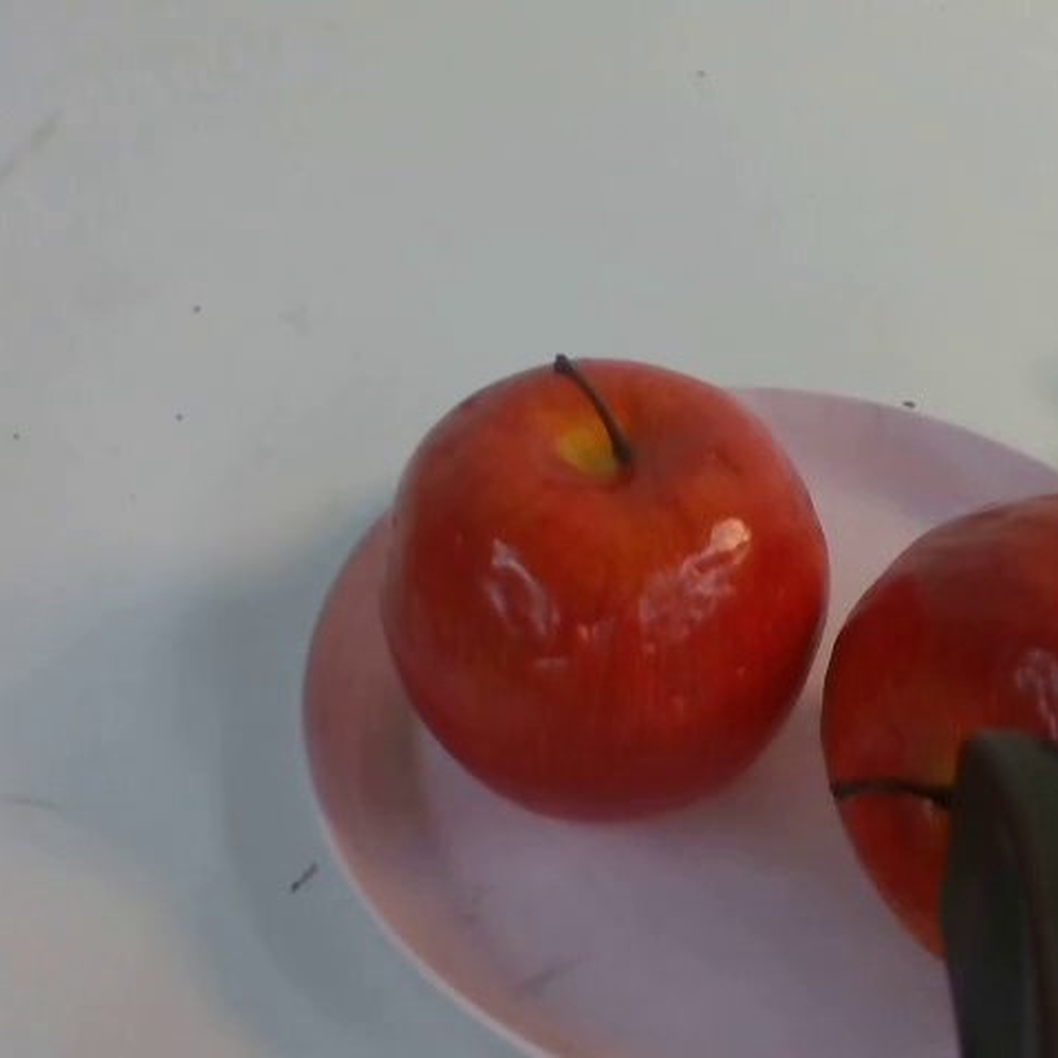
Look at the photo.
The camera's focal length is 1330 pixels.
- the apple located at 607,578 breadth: 75 millimetres
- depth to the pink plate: 234 millimetres
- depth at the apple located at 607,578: 206 millimetres
